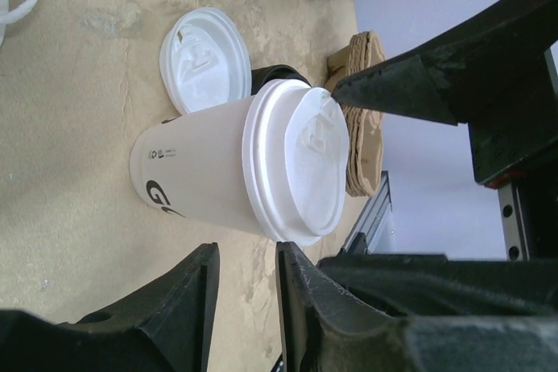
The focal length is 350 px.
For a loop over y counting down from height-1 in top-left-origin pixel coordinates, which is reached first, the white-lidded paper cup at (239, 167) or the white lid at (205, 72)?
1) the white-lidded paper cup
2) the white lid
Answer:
1) the white-lidded paper cup
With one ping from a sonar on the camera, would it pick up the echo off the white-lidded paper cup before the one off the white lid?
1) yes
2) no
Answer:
1) yes
